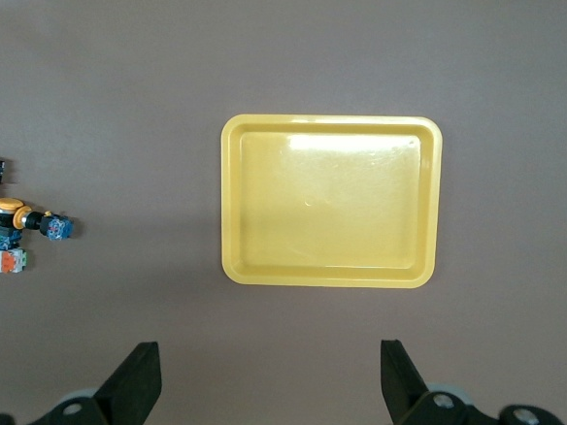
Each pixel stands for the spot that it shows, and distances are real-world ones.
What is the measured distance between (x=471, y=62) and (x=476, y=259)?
1.007 feet

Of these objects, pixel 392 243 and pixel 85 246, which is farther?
pixel 85 246

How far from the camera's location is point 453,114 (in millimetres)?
568

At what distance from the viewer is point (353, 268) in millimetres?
608

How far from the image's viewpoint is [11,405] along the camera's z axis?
0.684 meters

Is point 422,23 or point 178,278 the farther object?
point 178,278

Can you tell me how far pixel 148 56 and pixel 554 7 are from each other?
0.620 m

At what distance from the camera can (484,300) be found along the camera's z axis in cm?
59.9

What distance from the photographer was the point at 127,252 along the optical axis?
2.081ft

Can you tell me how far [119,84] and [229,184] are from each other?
0.784 feet

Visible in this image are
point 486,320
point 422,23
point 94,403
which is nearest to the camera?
point 94,403

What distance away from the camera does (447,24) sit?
553mm

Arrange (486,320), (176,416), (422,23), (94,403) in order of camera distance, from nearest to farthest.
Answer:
1. (94,403)
2. (422,23)
3. (486,320)
4. (176,416)

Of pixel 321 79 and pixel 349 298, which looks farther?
pixel 349 298

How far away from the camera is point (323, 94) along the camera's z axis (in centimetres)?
57.9

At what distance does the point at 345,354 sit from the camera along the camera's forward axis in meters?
0.627

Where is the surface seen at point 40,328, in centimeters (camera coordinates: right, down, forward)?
(-42.3, 20.2, 66.3)

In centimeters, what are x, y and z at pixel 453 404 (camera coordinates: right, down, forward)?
(4.7, 5.2, 10.1)

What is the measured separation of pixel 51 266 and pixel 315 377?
48.7cm

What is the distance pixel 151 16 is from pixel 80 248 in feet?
1.294

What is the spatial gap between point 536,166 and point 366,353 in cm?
40.4

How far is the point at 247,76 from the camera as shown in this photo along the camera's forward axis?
584 mm

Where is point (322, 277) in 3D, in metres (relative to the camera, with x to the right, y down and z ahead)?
(0.062, 0.102, 0.592)
